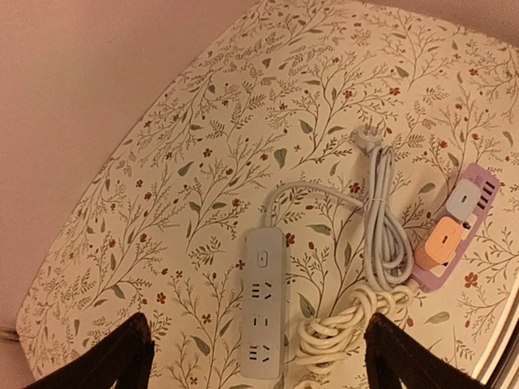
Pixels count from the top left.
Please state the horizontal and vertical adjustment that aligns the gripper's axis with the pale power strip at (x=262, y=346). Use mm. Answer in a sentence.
To center the pale power strip at (x=262, y=346) on the tool axis, the gripper moves 5 mm right and 173 mm down.
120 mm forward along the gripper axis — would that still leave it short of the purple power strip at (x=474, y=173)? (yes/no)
Yes
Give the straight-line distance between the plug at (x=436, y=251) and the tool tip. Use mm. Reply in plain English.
Straight-line range from the fingertips to the plug at (x=436, y=251): 192 mm.
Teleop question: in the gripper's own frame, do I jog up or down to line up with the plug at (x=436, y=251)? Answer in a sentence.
In gripper coordinates, pointing straight at the plug at (x=436, y=251) requires the gripper to move down.
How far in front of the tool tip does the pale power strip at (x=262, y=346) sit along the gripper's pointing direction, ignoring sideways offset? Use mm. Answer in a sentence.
Depth-wise, along the approach, the pale power strip at (x=262, y=346) lies in front of the fingers by 106 mm.
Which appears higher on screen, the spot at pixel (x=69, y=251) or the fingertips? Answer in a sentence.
The spot at pixel (x=69, y=251) is higher in the frame.
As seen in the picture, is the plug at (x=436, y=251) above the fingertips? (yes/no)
Yes.
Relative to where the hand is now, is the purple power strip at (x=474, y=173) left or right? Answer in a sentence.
Horizontally, the purple power strip at (x=474, y=173) is offset from the gripper to the right.
